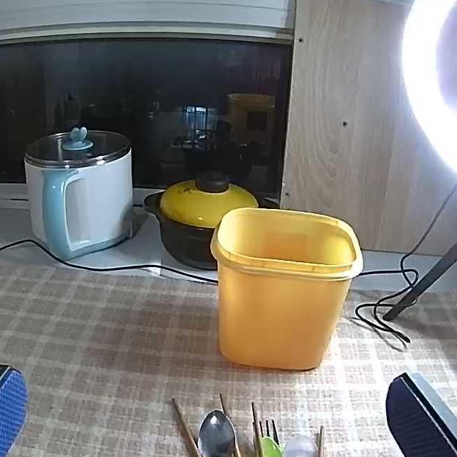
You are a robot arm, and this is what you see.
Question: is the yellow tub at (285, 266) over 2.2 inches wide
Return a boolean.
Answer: true

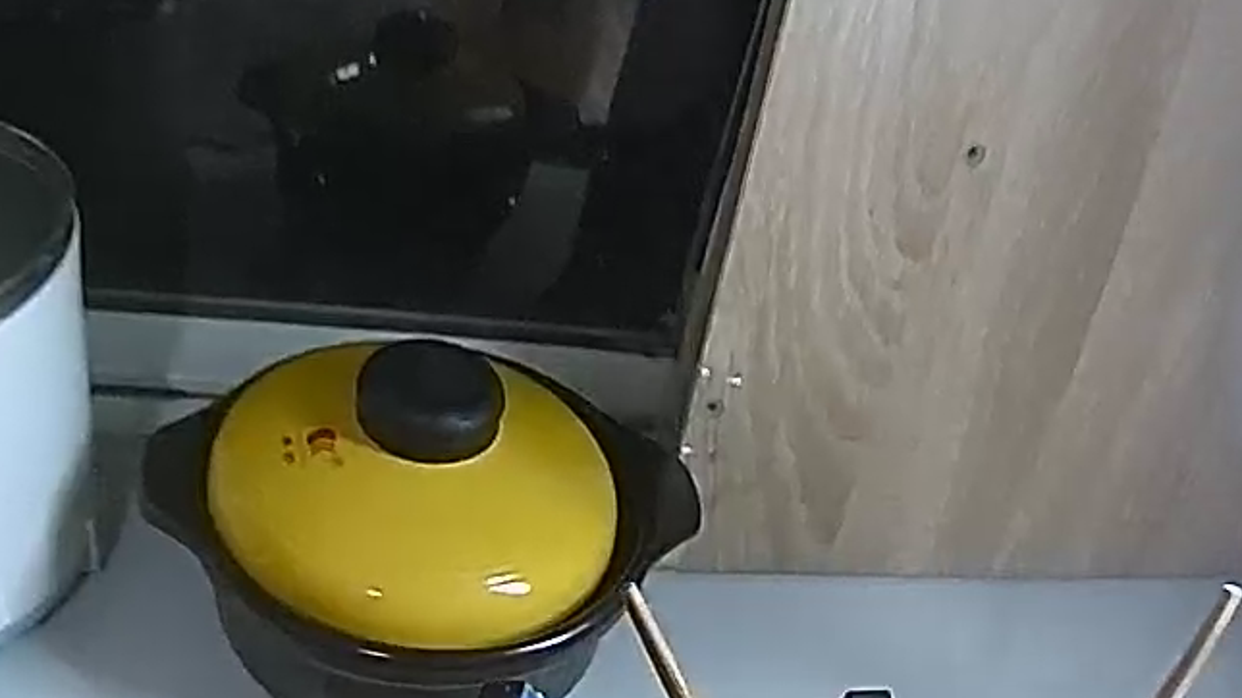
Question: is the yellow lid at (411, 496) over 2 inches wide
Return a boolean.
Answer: true

